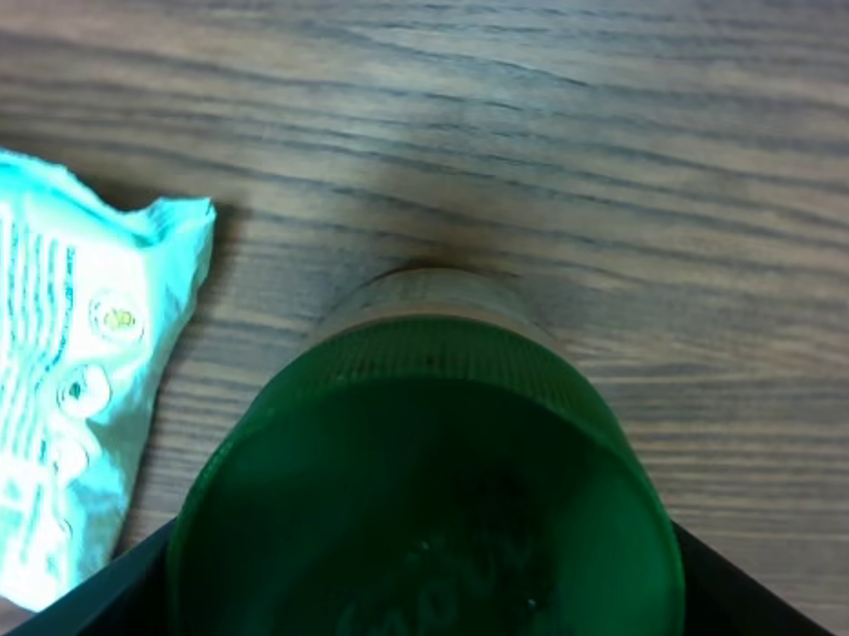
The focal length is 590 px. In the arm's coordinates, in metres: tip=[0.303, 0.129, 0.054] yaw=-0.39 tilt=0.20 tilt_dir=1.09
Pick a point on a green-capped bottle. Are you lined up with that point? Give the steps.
Green-capped bottle: pixel (423, 518)
Going straight down, the gripper lands at: (430, 542)
Gap right in the picture ≈ -0.002 m
Gap up in the picture ≈ 0.015 m
Picture right, in the arm's axes = (cos(yaw), sin(yaw)) = (cos(-0.39), sin(-0.39)) = (0.925, -0.380)
Picture up, in the arm's axes = (-sin(yaw), cos(yaw)) = (0.380, 0.925)
Move = gap right × picture right + gap up × picture up = -0.002 × (0.925, -0.380) + 0.015 × (0.380, 0.925) = (0.004, 0.015) m
New position = tip + move = (0.303, 0.129) + (0.004, 0.015) = (0.307, 0.144) m
Length of the move = √(0.004² + 0.015²) = 0.016 m
Lined up (within 0.02 m)? 0.016 < 0.02, so yes
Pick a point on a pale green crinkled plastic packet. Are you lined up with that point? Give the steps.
Pale green crinkled plastic packet: pixel (26, 285)
Going straight down, the gripper lands at: (430, 542)
Gap right in the picture ≈ -0.085 m
Gap up in the picture ≈ 0.035 m
Picture right, in the arm's axes = (cos(yaw), sin(yaw)) = (cos(-0.39), sin(-0.39)) = (0.925, -0.380)
Picture up, in the arm's axes = (-sin(yaw), cos(yaw)) = (0.380, 0.925)
Move = gap right × picture right + gap up × picture up = -0.085 × (0.925, -0.380) + 0.035 × (0.380, 0.925) = (-0.065, 0.065) m
New position = tip + move = (0.303, 0.129) + (-0.065, 0.065) = (0.238, 0.194) m
Length of the move = √((-0.065)² + 0.065²) = 0.092 m
Lined up (within 0.02 m)? 0.092 ≥ 0.02, so no
